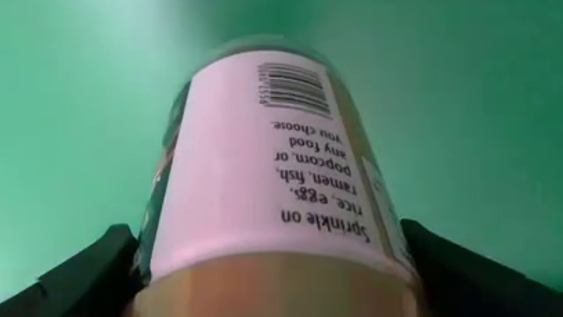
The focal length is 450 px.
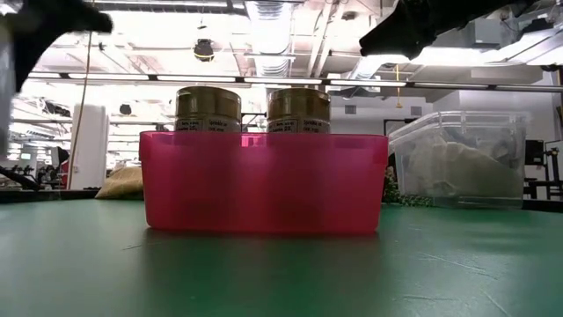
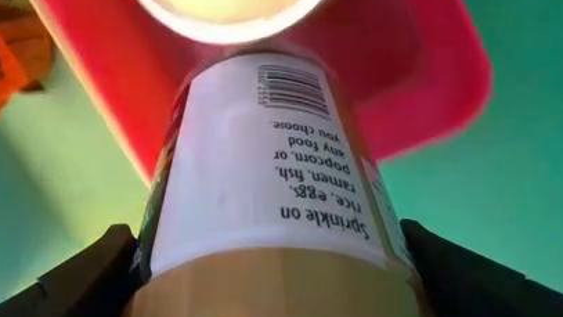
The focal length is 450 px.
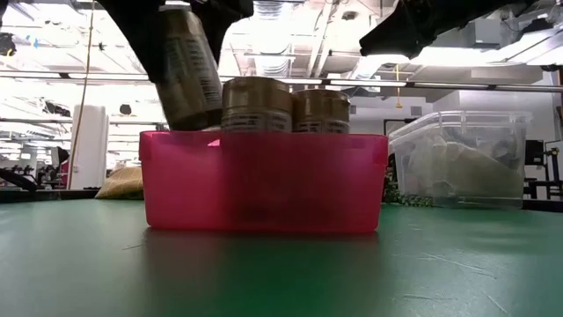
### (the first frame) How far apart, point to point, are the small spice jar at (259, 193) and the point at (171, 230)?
roughly 1.8cm

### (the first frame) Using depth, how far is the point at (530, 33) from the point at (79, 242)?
roughly 26.6cm

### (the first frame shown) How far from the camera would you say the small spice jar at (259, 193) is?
roughly 8.4cm

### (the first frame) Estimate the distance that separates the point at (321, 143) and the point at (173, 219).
roughly 3.9cm

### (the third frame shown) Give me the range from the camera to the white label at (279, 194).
roughly 8.5cm

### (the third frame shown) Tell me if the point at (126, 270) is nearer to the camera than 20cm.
yep

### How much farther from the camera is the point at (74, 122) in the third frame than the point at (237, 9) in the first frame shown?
5.6cm

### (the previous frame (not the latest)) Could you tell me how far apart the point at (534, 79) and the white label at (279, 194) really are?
roughly 18.6cm

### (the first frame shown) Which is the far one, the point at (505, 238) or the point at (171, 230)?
the point at (505, 238)

